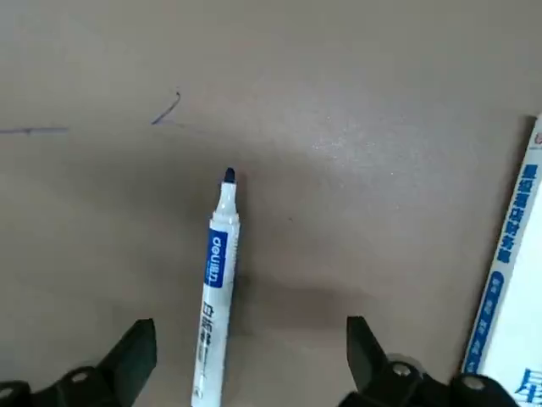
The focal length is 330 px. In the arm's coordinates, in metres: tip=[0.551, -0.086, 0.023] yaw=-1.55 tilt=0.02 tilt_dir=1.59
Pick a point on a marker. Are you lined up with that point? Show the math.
Marker: at (224, 225)
Spot straight below the gripper: (256, 303)
Gap right in the image ≈ -0.014 m
Gap up in the image ≈ 0.044 m
Image right, in the arm's axes = (cos(yaw), sin(yaw)) = (cos(-1.55), sin(-1.55)) = (0.021, -1.000)
Image up, in the arm's axes = (-sin(yaw), cos(yaw)) = (1.000, 0.021)
Move = gap right * image right + gap up * image up = -0.014 * (0.021, -1.000) + 0.044 * (1.000, 0.021) = (0.044, 0.015) m
New position = tip + move = (0.551, -0.086) + (0.044, 0.015) = (0.595, -0.071) m
Distance to move = sqrt(0.044^2 + 0.015^2) = 0.046 m
Lined up (within 0.02 m)? 0.046 >= 0.02, so no
